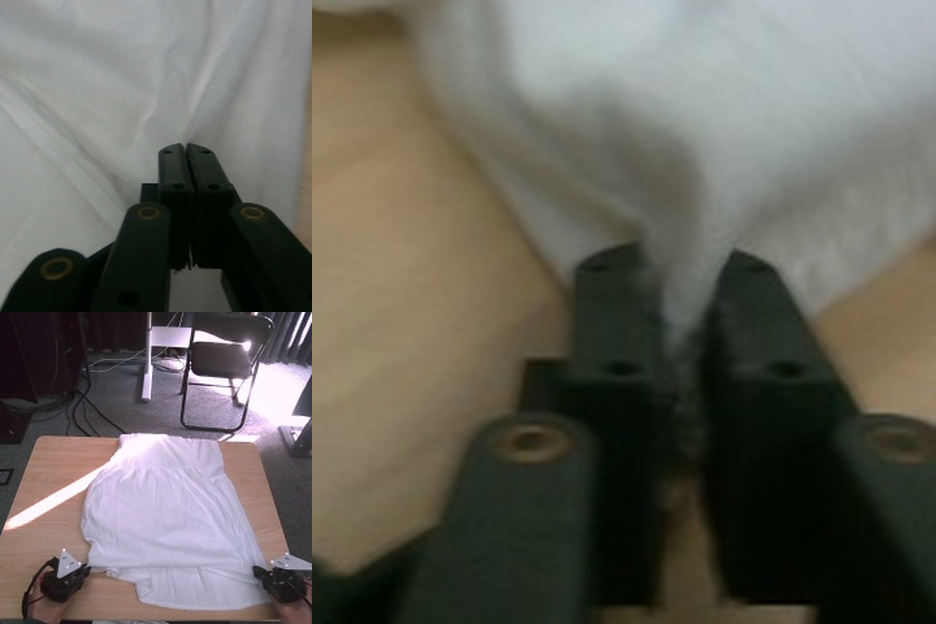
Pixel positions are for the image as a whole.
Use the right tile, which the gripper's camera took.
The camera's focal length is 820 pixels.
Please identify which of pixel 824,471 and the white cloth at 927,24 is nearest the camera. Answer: Pixel 824,471.
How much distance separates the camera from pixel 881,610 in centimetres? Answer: 6.3cm.
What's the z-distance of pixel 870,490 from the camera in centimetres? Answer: 6.6cm.
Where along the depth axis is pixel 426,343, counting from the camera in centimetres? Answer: 12.3cm.
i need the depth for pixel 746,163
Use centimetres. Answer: 10.8cm.
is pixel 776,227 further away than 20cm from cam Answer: No.
